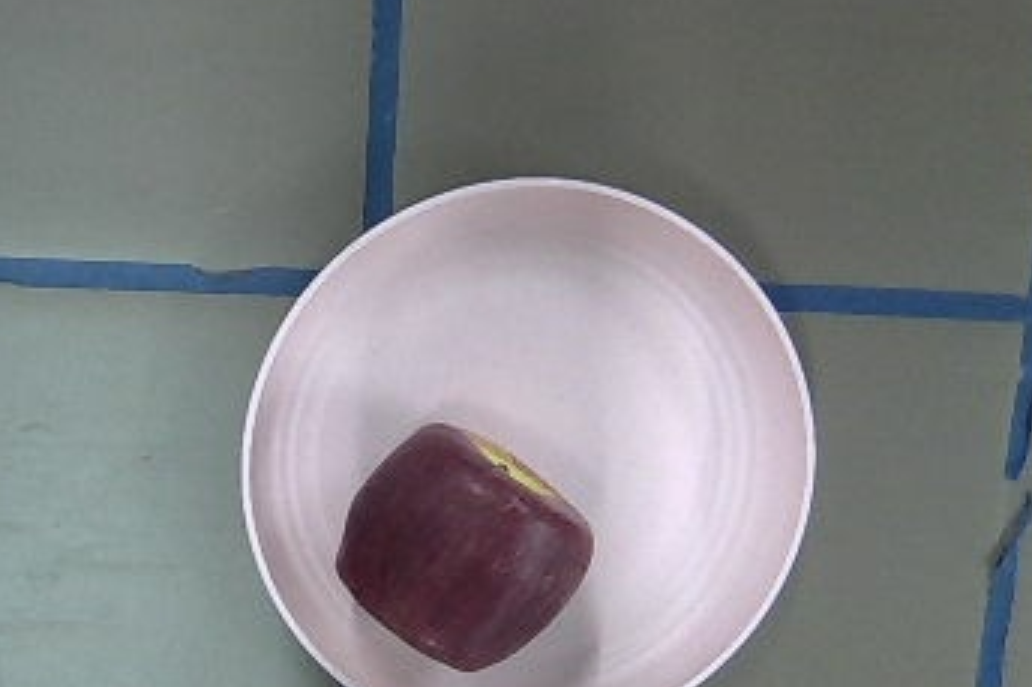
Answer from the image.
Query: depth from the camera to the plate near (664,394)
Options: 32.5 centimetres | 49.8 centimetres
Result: 49.8 centimetres
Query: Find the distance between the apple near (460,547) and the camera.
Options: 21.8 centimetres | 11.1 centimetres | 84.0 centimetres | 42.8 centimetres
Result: 42.8 centimetres
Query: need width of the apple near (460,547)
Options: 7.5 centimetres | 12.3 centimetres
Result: 7.5 centimetres
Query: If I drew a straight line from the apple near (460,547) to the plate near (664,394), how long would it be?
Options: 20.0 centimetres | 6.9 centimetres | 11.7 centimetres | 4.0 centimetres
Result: 11.7 centimetres
